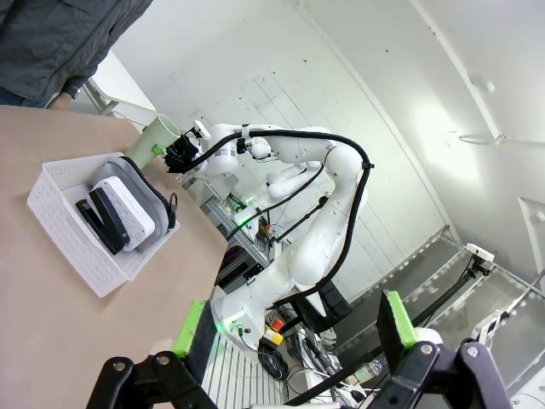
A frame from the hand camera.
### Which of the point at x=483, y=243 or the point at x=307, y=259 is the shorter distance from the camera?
The point at x=307, y=259.

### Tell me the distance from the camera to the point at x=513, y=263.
8.7 feet.

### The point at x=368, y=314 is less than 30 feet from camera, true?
Yes.

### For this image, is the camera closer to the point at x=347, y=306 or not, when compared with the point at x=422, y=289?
Yes.

